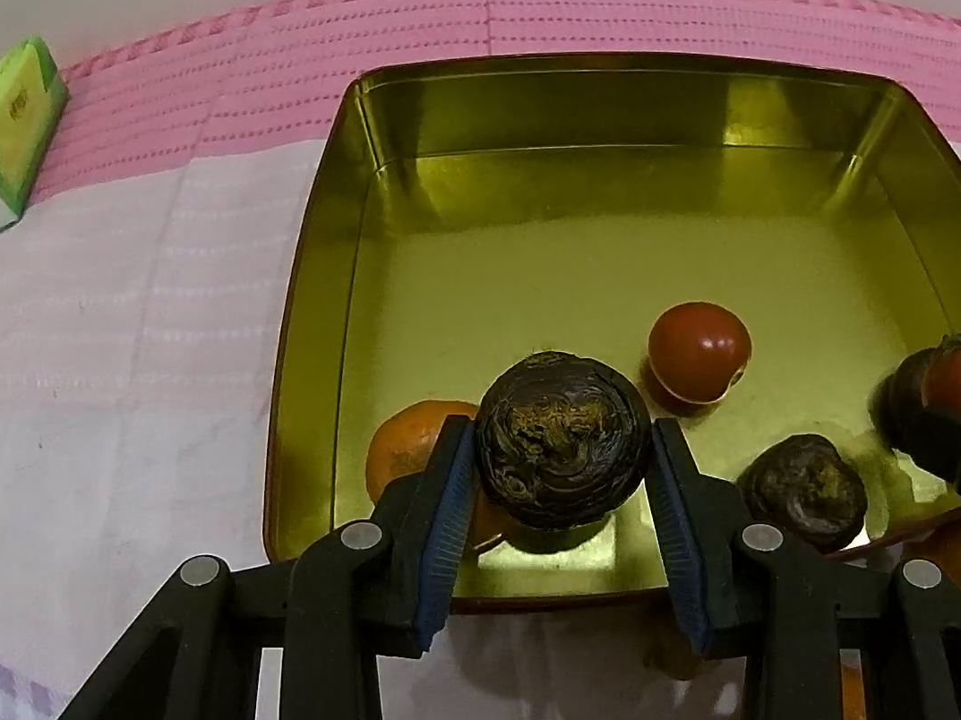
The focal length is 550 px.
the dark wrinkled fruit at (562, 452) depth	10.2 centimeters
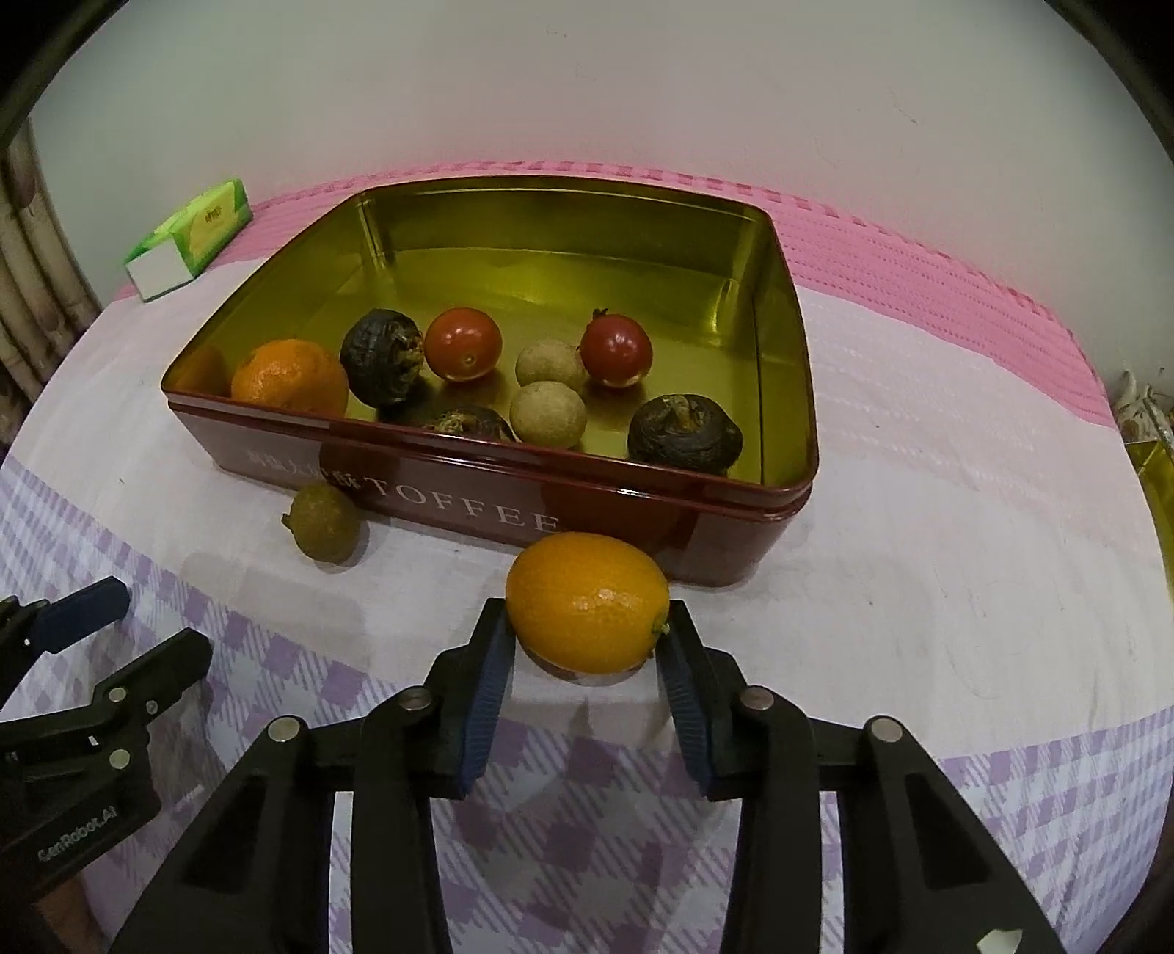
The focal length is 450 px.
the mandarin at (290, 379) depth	11.9 centimeters
